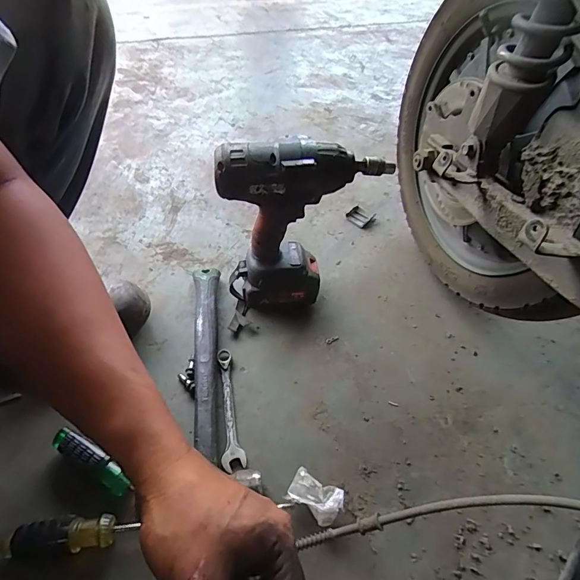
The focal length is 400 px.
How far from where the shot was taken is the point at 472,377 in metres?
0.58

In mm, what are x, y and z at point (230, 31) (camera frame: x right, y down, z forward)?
(-191, -828, 1286)

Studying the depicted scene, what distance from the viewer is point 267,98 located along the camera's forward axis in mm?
1029

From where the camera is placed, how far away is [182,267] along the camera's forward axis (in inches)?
26.51

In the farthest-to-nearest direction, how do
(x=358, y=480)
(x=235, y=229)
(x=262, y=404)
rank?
(x=235, y=229) > (x=262, y=404) > (x=358, y=480)

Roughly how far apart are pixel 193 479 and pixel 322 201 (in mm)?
648

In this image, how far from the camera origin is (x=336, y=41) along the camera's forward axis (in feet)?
4.12

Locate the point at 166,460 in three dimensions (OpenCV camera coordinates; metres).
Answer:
(-0.073, 0.100, 0.236)

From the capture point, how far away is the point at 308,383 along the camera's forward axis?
0.56 metres

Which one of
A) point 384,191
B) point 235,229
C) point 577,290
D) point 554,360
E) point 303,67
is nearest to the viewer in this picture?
point 577,290

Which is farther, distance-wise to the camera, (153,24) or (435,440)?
(153,24)

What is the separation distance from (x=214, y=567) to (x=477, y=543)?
1.219 ft

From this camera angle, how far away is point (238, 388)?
54.7cm

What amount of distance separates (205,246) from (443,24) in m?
0.48

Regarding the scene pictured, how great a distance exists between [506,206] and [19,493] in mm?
617

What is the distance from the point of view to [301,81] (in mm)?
1092

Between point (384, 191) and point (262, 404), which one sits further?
point (384, 191)

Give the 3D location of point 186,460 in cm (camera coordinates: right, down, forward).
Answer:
(-6.2, 10.3, 24.2)

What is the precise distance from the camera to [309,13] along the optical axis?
1.40 m

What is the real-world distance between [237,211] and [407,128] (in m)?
0.34

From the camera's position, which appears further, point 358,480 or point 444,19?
point 444,19

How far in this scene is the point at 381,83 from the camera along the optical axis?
3.673 ft

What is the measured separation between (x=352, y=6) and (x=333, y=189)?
142.5 centimetres
